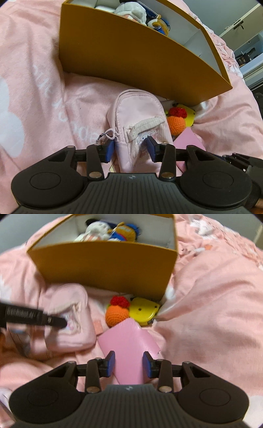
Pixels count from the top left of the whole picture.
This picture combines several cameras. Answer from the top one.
**Question:** Give me the range from the camera to the orange box at pixel (131, 62). Tell me briefly.
**Answer:** It's roughly 6.0 in from the lens.

**Question:** Give me the range from the camera to the spot at (189, 28). Tell me briefly.
**Answer:** It's roughly 10.6 in from the lens.

**Question:** Give me the range from the camera to the spot at (99, 190). Tell me briefly.
**Answer:** It's roughly 1.9 in from the lens.

**Question:** Give me the range from the camera to the spot at (85, 104). Tell me briefly.
**Answer:** It's roughly 6.1 in from the lens.

**Question:** Give me the range from the camera to the spot at (49, 96). Tell me briefly.
**Answer:** It's roughly 4.6 in from the lens.

**Question:** Give me the range from the camera to the spot at (109, 194). Tell me briefly.
**Answer:** It's roughly 1.8 in from the lens.

